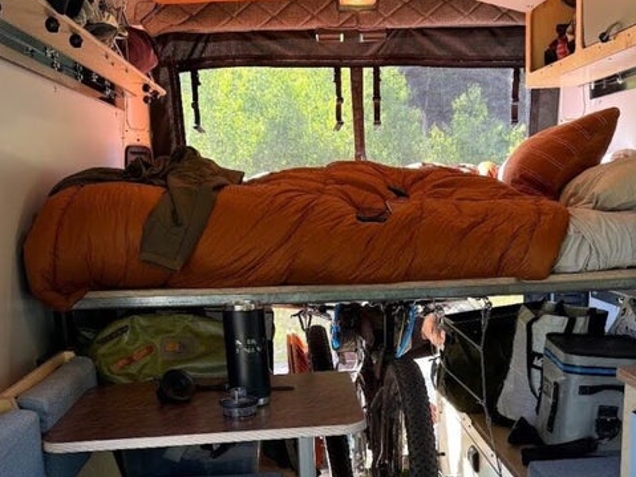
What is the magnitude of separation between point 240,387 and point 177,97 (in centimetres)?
202

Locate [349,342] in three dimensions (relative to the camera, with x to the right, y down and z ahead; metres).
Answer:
(0.13, 0.41, 2.61)

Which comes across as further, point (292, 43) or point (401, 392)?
point (292, 43)

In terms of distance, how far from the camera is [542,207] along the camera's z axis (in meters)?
1.93

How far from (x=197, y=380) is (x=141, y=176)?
0.66 m

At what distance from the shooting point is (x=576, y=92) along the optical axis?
3216 millimetres

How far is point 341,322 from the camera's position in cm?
255

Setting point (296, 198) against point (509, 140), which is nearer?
point (296, 198)

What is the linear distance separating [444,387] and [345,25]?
178 cm

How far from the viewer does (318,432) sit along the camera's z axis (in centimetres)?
155

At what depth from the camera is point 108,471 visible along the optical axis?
2.13 meters

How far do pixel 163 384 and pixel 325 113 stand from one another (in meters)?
1.94

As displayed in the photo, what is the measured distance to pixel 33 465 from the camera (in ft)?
4.85

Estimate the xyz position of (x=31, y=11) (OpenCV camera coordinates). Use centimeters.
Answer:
(-67, -53, 163)

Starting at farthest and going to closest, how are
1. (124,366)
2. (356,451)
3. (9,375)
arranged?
(356,451)
(124,366)
(9,375)

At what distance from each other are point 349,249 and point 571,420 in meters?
0.85

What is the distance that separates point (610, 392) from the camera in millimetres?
1897

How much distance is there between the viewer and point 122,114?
9.94ft

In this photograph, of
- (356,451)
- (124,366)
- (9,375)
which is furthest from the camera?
(356,451)

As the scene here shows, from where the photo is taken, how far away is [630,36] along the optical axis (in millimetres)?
2114

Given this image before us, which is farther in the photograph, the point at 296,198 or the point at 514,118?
the point at 514,118

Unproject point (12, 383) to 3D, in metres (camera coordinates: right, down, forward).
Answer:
(-0.79, 0.38, 1.76)

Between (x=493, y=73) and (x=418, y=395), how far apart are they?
2.12m
